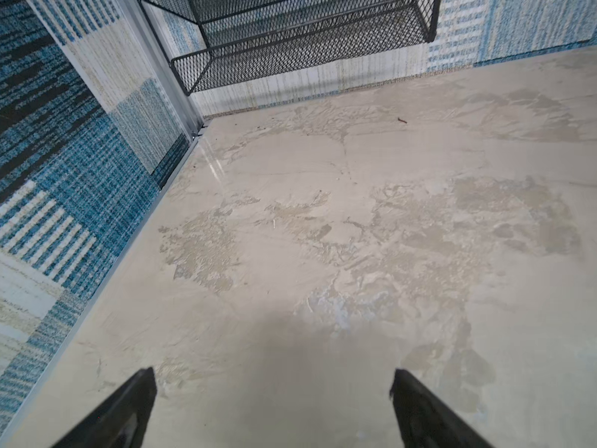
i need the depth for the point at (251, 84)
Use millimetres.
461
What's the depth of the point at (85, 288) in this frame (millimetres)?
313
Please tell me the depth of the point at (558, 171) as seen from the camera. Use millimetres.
242
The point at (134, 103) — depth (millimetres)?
391
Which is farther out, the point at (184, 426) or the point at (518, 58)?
point at (518, 58)
